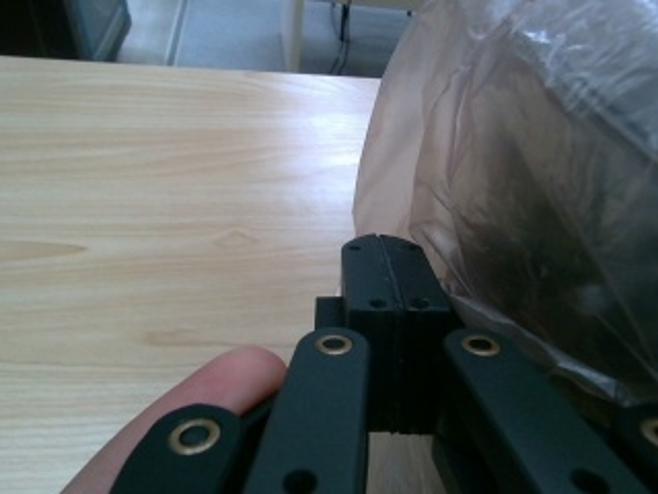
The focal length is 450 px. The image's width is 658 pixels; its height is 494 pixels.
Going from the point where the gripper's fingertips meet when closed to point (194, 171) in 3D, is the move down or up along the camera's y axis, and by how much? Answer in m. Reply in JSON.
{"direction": "up", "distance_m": 0.053}

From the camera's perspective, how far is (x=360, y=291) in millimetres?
88

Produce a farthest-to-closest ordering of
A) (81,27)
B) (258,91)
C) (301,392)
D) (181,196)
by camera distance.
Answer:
(81,27)
(258,91)
(181,196)
(301,392)

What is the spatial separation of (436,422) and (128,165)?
9.67 inches

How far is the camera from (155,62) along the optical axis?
5.248ft

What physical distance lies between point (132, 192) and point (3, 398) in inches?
4.78

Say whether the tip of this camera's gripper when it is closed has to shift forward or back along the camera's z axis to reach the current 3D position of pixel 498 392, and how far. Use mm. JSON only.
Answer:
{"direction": "back", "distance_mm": 52}

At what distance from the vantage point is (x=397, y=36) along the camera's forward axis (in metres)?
2.080

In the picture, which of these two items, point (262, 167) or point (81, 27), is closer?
point (262, 167)

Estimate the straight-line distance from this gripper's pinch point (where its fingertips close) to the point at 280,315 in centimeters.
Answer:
10.6

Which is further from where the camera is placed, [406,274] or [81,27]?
[81,27]

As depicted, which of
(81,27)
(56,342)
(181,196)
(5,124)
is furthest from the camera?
(81,27)

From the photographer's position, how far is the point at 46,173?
10.00 inches

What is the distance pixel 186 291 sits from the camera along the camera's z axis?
0.212 m

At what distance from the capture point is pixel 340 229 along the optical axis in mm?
254

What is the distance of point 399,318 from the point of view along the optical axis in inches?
3.18

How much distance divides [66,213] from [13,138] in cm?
7.7

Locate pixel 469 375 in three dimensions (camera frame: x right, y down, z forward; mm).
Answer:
(21, 19, 64)

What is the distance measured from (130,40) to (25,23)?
0.698m

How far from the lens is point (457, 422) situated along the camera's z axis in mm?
72

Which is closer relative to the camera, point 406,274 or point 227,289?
point 406,274

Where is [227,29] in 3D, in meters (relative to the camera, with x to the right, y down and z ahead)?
(-0.424, -0.906, 1.868)

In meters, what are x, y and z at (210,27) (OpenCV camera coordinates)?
(-0.492, -0.913, 1.865)

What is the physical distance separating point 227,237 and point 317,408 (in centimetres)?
19.0

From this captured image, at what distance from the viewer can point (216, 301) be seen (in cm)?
21.1

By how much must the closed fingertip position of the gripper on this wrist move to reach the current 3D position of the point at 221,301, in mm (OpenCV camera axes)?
(-63, 18, 98)

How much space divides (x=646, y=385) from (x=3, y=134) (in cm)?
33.1
